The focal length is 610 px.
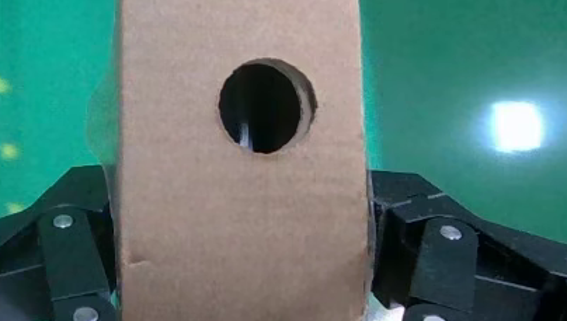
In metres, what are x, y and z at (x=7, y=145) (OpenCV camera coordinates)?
(-0.233, -0.013, 0.490)

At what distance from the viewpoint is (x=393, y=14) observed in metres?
0.66

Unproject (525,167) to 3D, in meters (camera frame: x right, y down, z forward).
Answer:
(0.249, 0.006, 0.681)

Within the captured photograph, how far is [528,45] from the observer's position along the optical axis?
705mm

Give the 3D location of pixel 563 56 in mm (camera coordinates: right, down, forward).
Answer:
(305, -116, 718)

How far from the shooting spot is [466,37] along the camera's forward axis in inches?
26.83

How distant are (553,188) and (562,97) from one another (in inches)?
4.00

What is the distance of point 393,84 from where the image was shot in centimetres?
64.5

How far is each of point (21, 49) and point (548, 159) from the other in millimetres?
546

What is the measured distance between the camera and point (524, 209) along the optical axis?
26.60 inches

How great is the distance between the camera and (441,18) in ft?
2.21

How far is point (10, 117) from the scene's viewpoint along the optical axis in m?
0.49

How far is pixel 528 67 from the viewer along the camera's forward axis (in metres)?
0.70

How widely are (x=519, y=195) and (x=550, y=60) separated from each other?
0.16 meters

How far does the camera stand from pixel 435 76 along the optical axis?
2.175 feet
